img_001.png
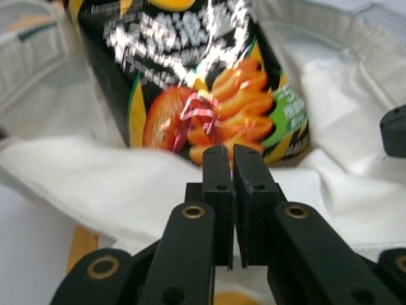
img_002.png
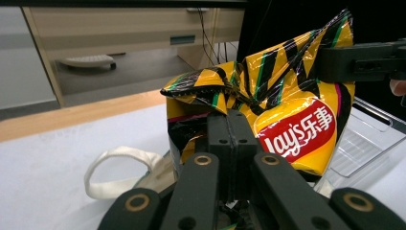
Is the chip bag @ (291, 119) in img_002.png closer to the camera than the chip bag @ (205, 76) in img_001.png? Yes
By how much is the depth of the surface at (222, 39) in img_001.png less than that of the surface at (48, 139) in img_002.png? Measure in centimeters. 18.5 centimetres
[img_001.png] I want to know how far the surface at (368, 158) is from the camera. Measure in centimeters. About 18.4 centimetres
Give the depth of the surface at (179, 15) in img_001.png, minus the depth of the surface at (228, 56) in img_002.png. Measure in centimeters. -176.9 centimetres
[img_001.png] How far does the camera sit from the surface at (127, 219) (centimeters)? About 12.4 centimetres
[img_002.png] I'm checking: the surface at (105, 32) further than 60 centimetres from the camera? Yes
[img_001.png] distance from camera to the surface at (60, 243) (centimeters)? About 19.3 centimetres
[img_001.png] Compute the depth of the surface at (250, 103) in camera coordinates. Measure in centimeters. About 17.7 centimetres
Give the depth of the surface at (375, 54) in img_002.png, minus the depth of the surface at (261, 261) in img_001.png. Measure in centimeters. 5.5 centimetres
